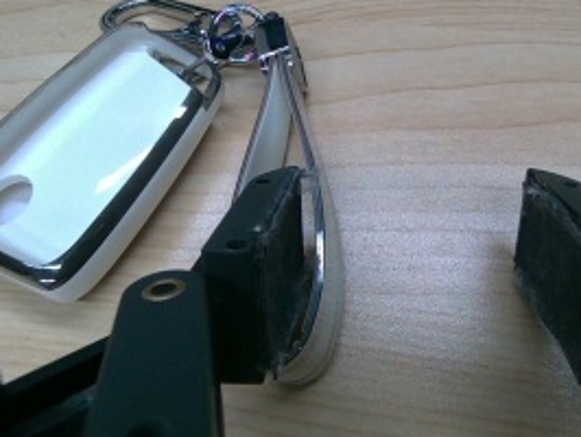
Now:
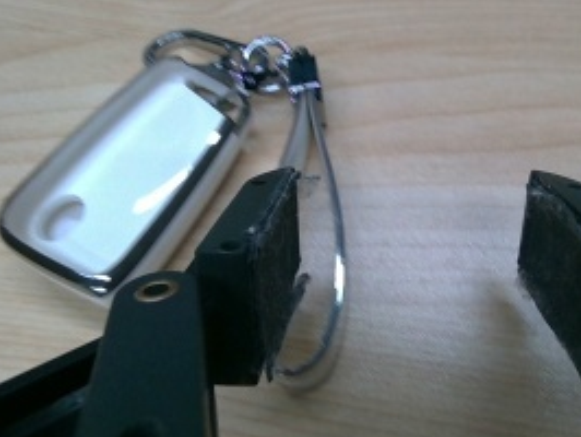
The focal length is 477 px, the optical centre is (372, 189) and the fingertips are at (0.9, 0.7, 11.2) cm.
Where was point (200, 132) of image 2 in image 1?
[166, 106]
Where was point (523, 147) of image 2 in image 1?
[517, 124]
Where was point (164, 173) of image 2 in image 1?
[127, 151]
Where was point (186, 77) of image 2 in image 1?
[150, 45]
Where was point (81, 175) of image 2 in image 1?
[30, 154]
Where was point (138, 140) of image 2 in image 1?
[96, 115]
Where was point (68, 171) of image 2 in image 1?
[15, 149]
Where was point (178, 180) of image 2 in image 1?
[141, 158]
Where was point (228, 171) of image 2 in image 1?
[195, 149]
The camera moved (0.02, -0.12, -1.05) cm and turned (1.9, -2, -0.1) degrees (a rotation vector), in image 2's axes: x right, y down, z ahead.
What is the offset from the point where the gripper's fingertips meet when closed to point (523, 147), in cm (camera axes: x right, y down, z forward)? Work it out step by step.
Same point in image 1: (517, 124)
Lens distortion: small, but the parallax is too slight for a reliable depth
Depth ≈ 13.9 cm
Right of the camera = (x − centre x) × depth ÷ focal length = (523 − 372) × 13.9 ÷ 477 = 4.4 cm
Down from the camera = (y − centre y) × depth ÷ focal length = (147 − 189) × 13.9 ÷ 477 = -1.2 cm
From the fingertips = (right, down, depth) − fingertips = (4.4, -1.2, 13.9) − (0.9, 0.7, 11.2) = (3.5, -1.9, 2.7) cm
If I closed now, would that point be between the fingertips? no
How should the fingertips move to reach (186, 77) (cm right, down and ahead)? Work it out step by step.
Same point in image 1: (150, 45)
Lens distortion: small
Corrected for the turn = (150, 45) rotated by (-1.9, 2, 0.1) degrees = (172, 64)
Shift in x = 172 − 186 = -14 px
Pixels from centre = 172 − 372 = -200 px
Depth = (focal length × move right − pixels from centre × move ahead) ÷ shift = (477 × 0.02 − (-200) × (-1.05)) ÷ (-14) = (9.54 − 210) ÷ (-14) = -200.46 ÷ (-14) = 14.3 cm
Right of the camera = (x − centre x) × depth ÷ focal length = (186 − 372) × 14.3 ÷ 477 = -5.6 cm
Down from the camera = (y − centre y) × depth ÷ focal length = (77 − 189) × 14.3 ÷ 477 = -3.4 cm
From the fingertips = (right, down, depth) − fingertips = (-5.6, -3.4, 14.3) − (0.9, 0.7, 11.2) = (-6.5, -4.1, 3.1) cm
If I closed now, would that point be between the fingertips? no
